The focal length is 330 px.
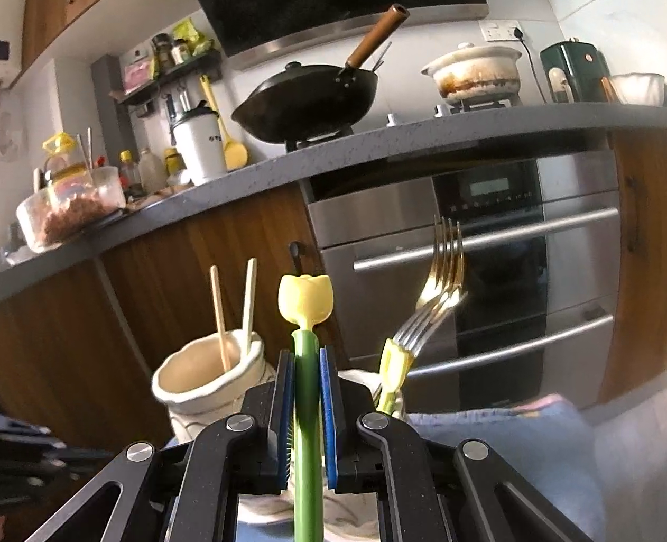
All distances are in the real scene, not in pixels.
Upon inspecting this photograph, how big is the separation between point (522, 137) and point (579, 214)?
161mm

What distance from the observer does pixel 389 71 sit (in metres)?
0.91

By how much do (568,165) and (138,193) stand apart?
1.14m

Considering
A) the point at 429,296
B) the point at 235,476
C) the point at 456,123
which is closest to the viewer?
the point at 235,476

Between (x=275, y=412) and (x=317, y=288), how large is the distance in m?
0.07

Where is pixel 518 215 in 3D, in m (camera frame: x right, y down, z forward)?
(0.308, -0.093, 0.474)

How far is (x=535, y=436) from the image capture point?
0.22 m

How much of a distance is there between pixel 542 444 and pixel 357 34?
1.14 m

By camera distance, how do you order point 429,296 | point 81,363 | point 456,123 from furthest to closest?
point 81,363 → point 456,123 → point 429,296

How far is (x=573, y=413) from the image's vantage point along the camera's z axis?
0.22 m

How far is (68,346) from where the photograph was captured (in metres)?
0.45

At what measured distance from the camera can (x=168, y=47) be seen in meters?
0.81

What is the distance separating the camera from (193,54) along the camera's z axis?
2.687 feet

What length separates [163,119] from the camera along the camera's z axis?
978 millimetres

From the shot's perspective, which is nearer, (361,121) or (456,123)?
(456,123)

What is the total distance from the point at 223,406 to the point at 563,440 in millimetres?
274

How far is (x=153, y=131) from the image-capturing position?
1.00 meters

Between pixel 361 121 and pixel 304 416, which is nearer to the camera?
pixel 304 416

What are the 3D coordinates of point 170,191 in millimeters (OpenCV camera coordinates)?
(-275, -139, 494)

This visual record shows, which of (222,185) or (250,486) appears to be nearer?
(250,486)

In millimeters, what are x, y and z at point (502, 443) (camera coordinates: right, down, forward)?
(148, 145, 223)

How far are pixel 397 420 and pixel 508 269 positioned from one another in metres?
0.51

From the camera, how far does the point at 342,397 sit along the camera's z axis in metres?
0.09
